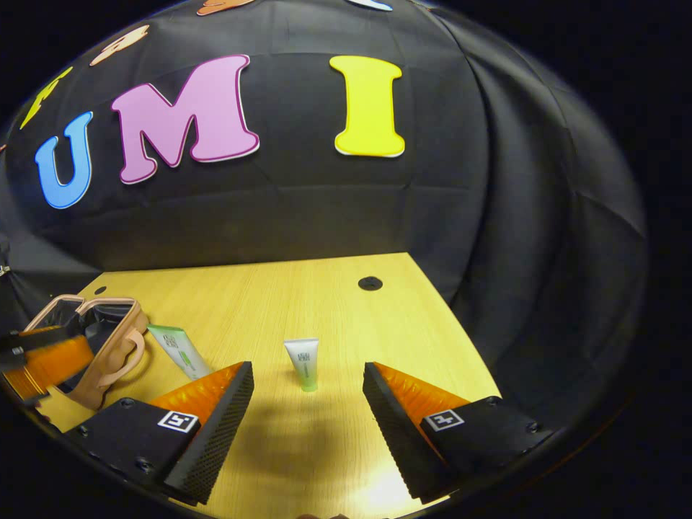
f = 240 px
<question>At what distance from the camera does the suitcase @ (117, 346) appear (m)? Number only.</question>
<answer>0.223</answer>
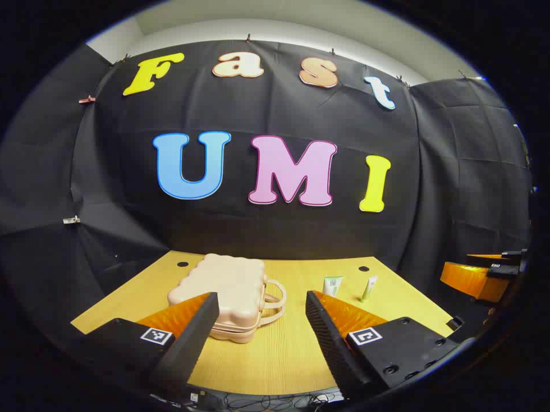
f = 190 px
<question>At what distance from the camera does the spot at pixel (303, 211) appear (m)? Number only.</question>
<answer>0.754</answer>
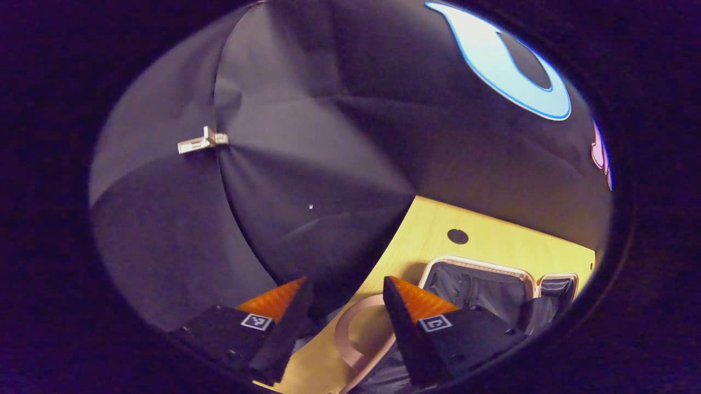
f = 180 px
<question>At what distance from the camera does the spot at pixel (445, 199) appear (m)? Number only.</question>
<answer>0.338</answer>
